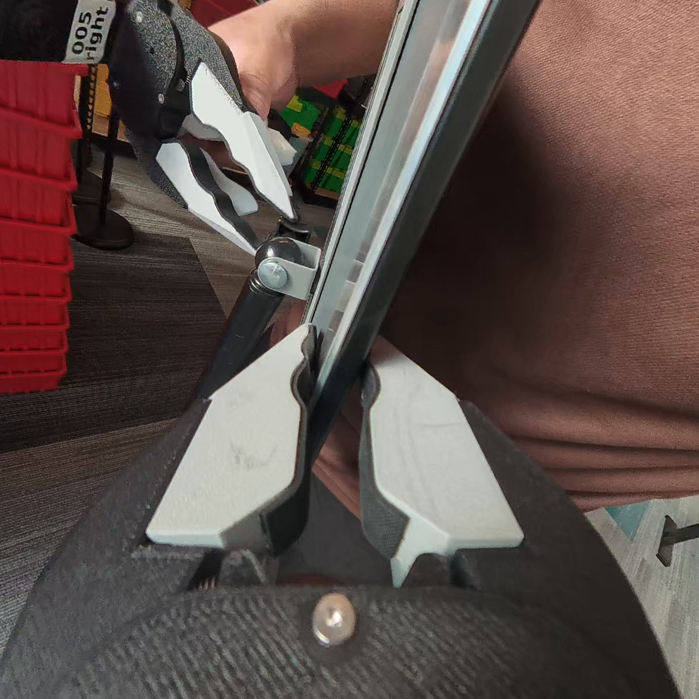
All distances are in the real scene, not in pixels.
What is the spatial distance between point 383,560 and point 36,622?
0.458 meters

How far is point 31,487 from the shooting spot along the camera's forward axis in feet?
2.739

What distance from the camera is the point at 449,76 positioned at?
6.7cm

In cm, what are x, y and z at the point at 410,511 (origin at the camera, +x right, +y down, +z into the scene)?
(1.1, 3.0, 6.7)

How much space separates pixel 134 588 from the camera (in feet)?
0.176

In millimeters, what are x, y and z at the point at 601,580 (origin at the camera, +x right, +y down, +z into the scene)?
(40, 37, 58)

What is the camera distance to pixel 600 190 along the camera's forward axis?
0.580 ft

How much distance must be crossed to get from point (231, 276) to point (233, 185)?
1.536 meters

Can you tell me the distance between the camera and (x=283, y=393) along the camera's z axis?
95 millimetres

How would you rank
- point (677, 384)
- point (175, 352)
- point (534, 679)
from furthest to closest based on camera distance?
1. point (175, 352)
2. point (677, 384)
3. point (534, 679)

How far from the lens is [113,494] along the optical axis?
0.068 meters

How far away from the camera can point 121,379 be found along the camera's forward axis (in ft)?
3.683

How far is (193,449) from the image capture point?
0.256ft

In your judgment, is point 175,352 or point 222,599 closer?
point 222,599

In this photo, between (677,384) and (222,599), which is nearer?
(222,599)

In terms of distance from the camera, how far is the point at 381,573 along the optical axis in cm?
43.8

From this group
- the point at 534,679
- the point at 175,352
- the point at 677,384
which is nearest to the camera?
the point at 534,679

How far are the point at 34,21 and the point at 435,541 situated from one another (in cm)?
29.2

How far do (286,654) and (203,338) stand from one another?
147.0cm

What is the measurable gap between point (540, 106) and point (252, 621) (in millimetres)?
239

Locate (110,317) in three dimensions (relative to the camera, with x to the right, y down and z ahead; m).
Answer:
(-0.832, -0.103, 1.237)

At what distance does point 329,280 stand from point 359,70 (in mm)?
334
